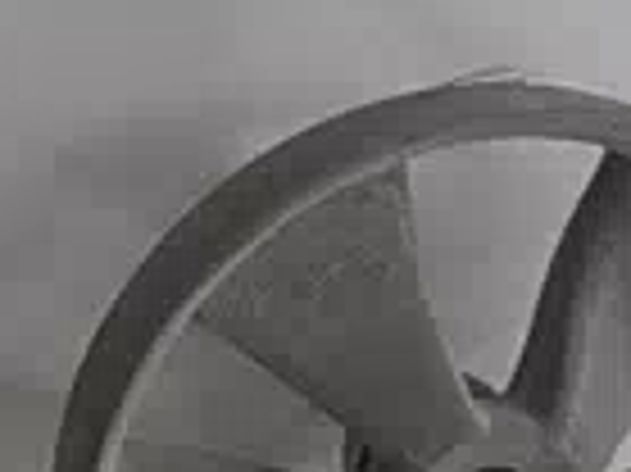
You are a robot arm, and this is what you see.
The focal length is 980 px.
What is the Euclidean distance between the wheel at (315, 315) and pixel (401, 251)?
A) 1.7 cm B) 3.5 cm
B
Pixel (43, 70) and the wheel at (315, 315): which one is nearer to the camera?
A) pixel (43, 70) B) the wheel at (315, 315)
B
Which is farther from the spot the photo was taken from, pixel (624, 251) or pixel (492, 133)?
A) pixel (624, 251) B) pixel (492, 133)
A
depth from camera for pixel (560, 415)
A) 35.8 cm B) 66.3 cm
A
